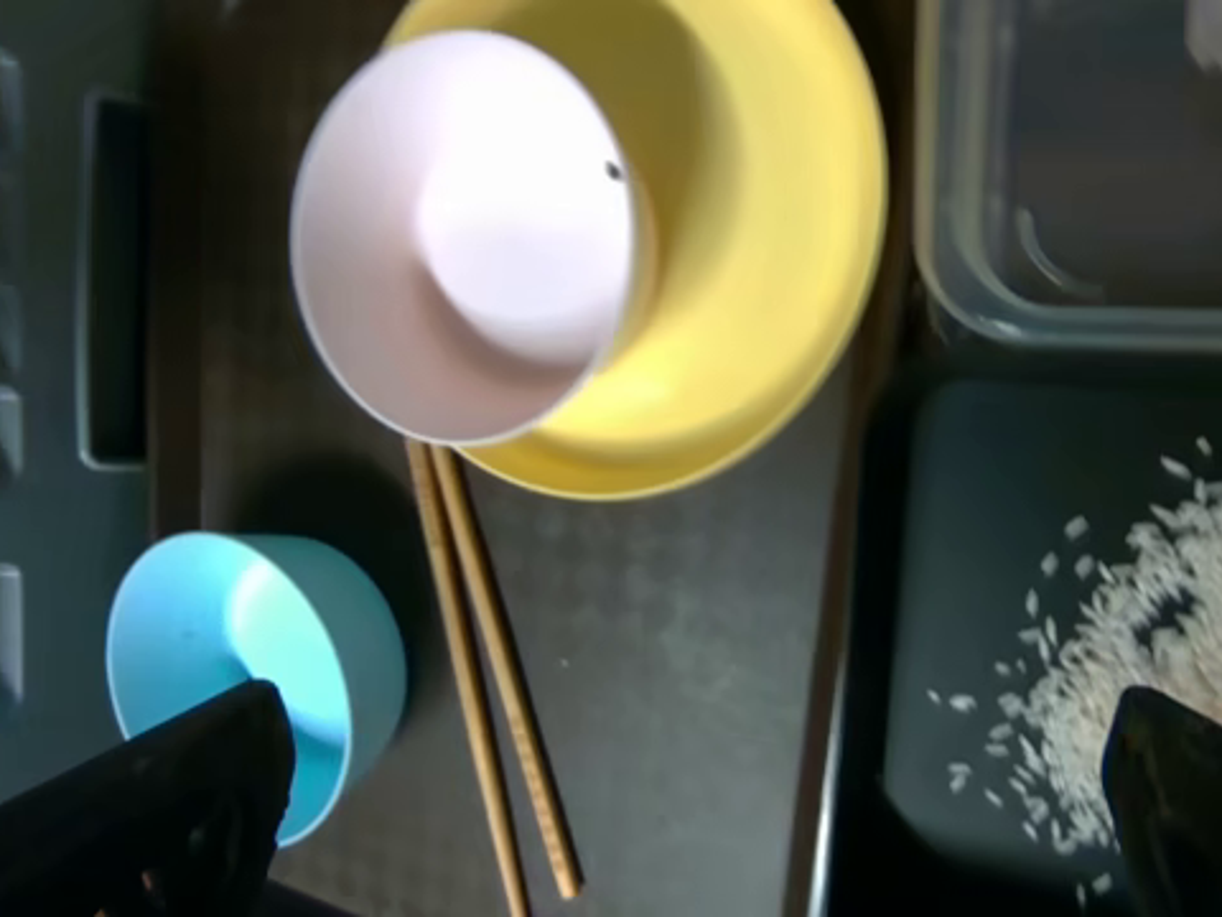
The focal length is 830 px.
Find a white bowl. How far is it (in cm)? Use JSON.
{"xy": [472, 243], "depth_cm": 29.3}
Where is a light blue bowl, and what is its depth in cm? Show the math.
Location: (240, 607)
Edge pixels: (131, 572), (381, 748)
Size in pixels = sqrt((381 - 131)**2 + (748 - 572)**2) = 306 px
Actual size ~ 11.7 cm
Depth = focal length * actual size / size in pixels = 830 * 11.7 / 306 = 31.7 cm
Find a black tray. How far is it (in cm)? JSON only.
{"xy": [1019, 441], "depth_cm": 24.1}
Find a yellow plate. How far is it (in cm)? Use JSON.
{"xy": [726, 80], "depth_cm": 25.6}
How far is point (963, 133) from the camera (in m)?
0.144
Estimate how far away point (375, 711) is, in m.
0.301
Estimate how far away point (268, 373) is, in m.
0.334
